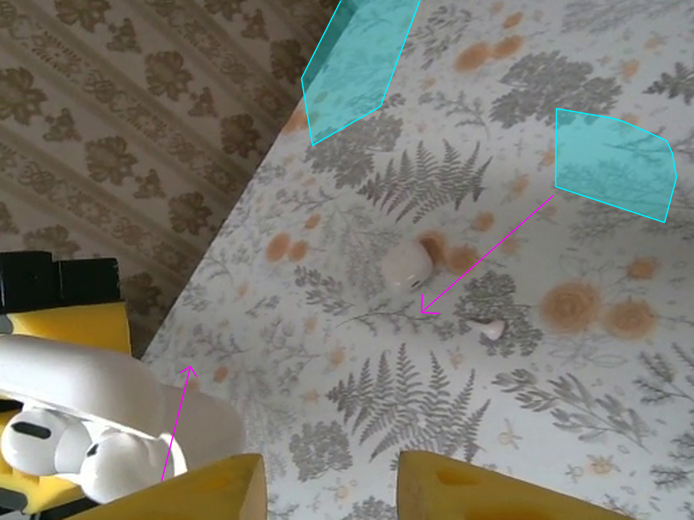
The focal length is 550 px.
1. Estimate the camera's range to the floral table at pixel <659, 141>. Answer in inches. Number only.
16.6
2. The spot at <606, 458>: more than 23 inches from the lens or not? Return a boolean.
false
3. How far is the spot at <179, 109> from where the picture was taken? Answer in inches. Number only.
30.3
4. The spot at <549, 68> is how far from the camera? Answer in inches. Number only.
20.8
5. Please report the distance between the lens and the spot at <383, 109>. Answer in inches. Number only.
26.2
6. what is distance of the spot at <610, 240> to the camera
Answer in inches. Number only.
16.1
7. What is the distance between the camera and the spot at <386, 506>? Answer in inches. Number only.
16.3
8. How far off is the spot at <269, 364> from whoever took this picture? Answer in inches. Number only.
22.5
